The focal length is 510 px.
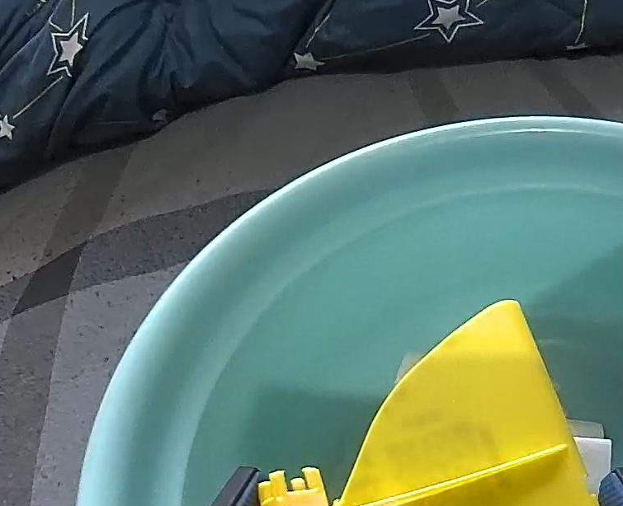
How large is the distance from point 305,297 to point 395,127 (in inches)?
9.14

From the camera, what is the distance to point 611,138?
17.4 centimetres

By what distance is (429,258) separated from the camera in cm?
20.1

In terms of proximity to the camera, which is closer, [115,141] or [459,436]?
[459,436]

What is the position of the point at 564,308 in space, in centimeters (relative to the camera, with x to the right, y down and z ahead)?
(11.0, 2.2, 20.1)

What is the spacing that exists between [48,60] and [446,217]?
1.282 feet

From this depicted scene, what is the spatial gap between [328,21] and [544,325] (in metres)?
0.33

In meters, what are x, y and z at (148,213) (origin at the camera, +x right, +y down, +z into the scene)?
(-0.121, -0.032, 0.363)

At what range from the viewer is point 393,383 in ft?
0.67

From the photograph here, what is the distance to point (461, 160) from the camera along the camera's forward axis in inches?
7.59

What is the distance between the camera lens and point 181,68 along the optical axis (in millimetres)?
443

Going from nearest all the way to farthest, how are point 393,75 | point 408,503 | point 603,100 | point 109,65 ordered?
point 408,503 → point 603,100 → point 109,65 → point 393,75

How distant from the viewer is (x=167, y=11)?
1.382ft

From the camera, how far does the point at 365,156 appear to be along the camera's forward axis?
0.19m

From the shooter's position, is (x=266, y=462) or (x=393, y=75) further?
(x=393, y=75)

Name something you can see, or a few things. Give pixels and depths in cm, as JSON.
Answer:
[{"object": "teal basin", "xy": [359, 232], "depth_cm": 19.2}, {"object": "yellow plastic scoop-shaped holder", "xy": [441, 504], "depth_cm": 9.5}]

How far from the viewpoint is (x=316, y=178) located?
0.616 feet

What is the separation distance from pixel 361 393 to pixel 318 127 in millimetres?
259
